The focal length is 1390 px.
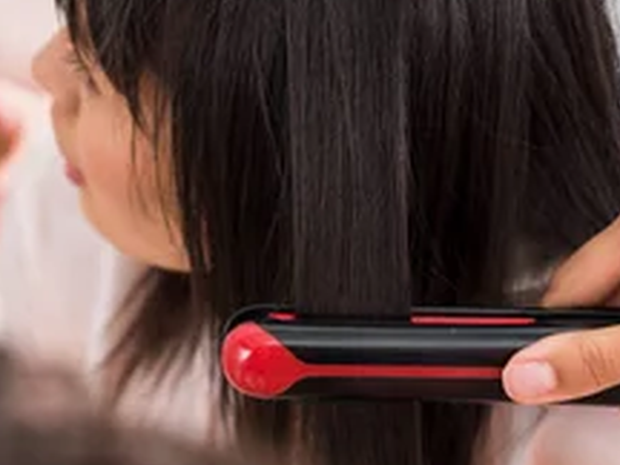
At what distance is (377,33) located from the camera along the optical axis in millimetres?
519

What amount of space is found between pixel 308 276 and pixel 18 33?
1.89ft

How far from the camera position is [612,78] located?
59 centimetres

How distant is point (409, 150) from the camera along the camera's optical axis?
0.55 metres

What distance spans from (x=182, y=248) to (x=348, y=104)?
0.43ft

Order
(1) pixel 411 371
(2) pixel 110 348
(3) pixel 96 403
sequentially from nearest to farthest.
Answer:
(3) pixel 96 403
(1) pixel 411 371
(2) pixel 110 348

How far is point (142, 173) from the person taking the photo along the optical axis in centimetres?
59

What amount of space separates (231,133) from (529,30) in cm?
12

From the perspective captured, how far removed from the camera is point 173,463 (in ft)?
0.81

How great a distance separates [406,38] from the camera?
52 cm

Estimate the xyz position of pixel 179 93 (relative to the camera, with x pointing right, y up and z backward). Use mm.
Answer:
(-51, 55, -541)

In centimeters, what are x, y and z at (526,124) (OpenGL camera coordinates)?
(9, 4, -57)

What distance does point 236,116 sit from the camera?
1.77 feet

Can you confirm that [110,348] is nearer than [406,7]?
No

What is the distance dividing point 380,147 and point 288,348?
9 centimetres

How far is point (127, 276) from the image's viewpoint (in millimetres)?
794

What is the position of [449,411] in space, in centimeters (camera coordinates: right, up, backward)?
(6, -8, -65)

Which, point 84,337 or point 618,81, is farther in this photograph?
point 84,337

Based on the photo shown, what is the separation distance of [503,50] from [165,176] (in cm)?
15

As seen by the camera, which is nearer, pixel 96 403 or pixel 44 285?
pixel 96 403

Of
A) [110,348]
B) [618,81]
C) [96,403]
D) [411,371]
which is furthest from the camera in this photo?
[110,348]

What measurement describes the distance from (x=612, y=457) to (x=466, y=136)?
167 millimetres

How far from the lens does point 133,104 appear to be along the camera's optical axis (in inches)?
22.1
